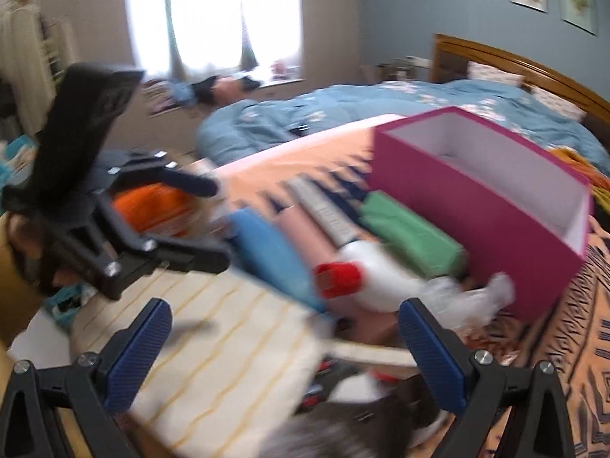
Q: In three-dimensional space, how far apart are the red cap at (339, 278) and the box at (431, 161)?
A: 180 millimetres
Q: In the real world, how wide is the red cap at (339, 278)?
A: 21 millimetres
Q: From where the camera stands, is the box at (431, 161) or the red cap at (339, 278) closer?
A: the red cap
